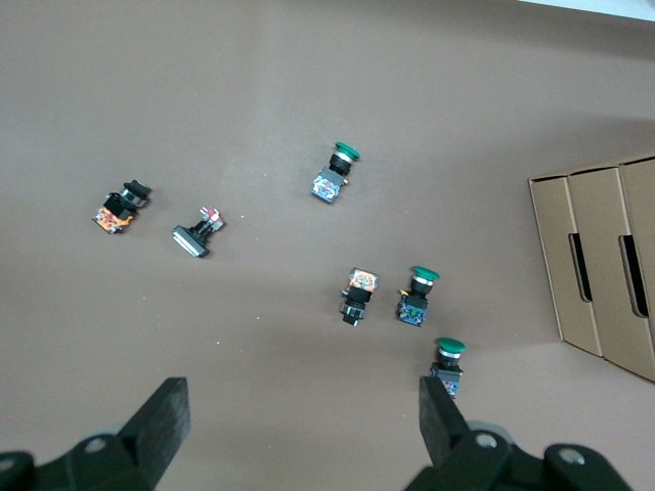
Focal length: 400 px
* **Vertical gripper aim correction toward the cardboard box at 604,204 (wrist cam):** up
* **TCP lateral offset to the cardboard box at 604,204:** right: 31cm
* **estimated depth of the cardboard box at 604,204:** 43cm
